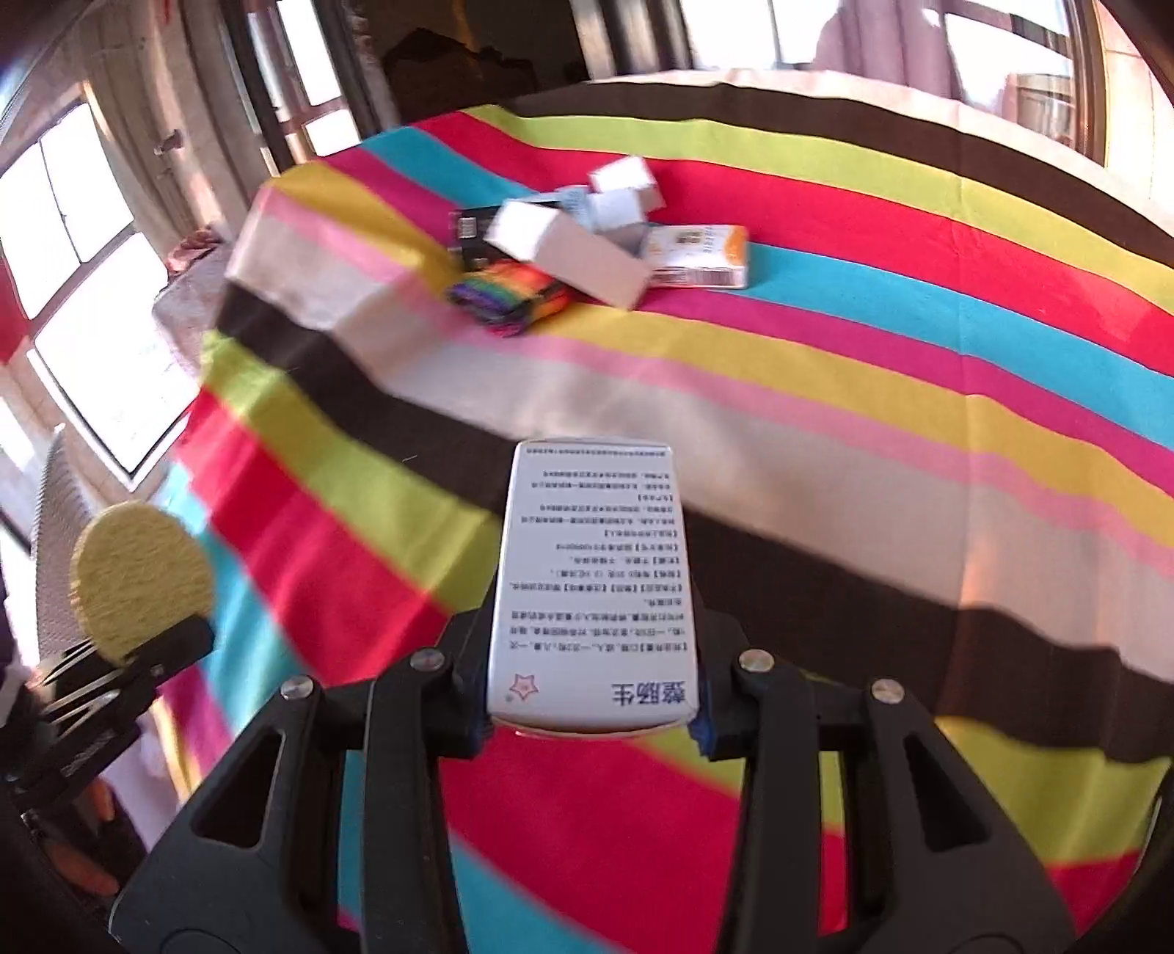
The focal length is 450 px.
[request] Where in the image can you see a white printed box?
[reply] column 591, row 580
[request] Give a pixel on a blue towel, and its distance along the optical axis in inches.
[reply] I can't see the blue towel here.
